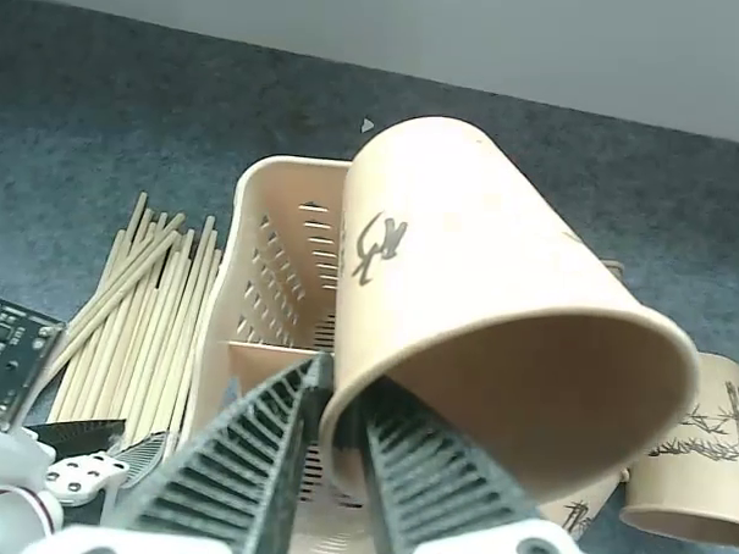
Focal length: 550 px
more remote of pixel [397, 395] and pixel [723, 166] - Pixel [723, 166]
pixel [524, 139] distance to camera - 44.9 cm
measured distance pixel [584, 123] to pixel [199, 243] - 32.2 cm
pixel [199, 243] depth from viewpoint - 42.1 cm
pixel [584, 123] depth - 45.3 cm
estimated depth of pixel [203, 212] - 43.7 cm
